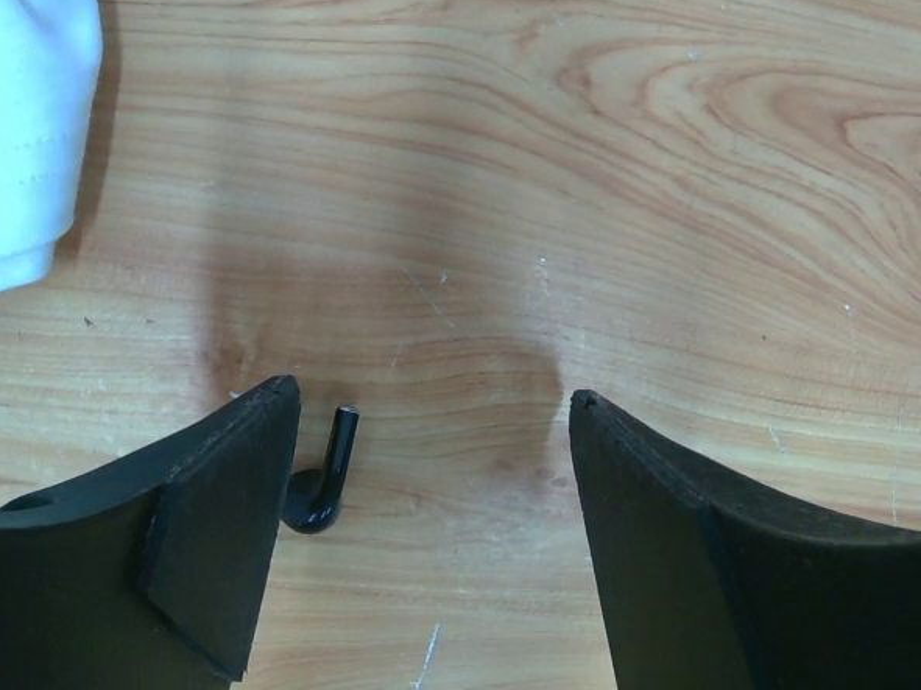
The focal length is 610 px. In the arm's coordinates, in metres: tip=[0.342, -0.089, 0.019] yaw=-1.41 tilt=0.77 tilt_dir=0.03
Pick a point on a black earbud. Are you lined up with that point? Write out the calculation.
Black earbud: pixel (317, 488)
Spot straight below the gripper: (426, 390)
Offset right in the image ≈ -0.028 m
Offset up in the image ≈ -0.024 m
Image right, in the arm's axes = (cos(yaw), sin(yaw)) = (cos(-1.41), sin(-1.41)) = (0.160, -0.987)
Image up, in the arm's axes = (-sin(yaw), cos(yaw)) = (0.987, 0.160)
Move = offset right × image right + offset up × image up = -0.028 × (0.160, -0.987) + (-0.024) × (0.987, 0.160) = (-0.028, 0.024) m
New position = tip + move = (0.342, -0.089) + (-0.028, 0.024) = (0.314, -0.065) m
Length of the move = √((-0.028)² + 0.024²) = 0.037 m
Lined up (within 0.02 m)? 0.037 ≥ 0.02, so no
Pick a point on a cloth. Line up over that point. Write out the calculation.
Cloth: pixel (11, 16)
Spot straight below the gripper: (426, 390)
Offset right in the image ≈ -0.084 m
Offset up in the image ≈ 0.080 m
Image right, in the arm's axes = (cos(yaw), sin(yaw)) = (cos(-1.41), sin(-1.41)) = (0.160, -0.987)
Image up, in the arm's axes = (-sin(yaw), cos(yaw)) = (0.987, 0.160)
Move = offset right × image right + offset up × image up = -0.084 × (0.160, -0.987) + 0.080 × (0.987, 0.160) = (0.066, 0.096) m
New position = tip + move = (0.342, -0.089) + (0.066, 0.096) = (0.408, 0.007) m
Length of the move = √(0.066² + 0.096²) = 0.116 m
Lined up before the move (within 0.02 m)? 0.116 ≥ 0.02, so no
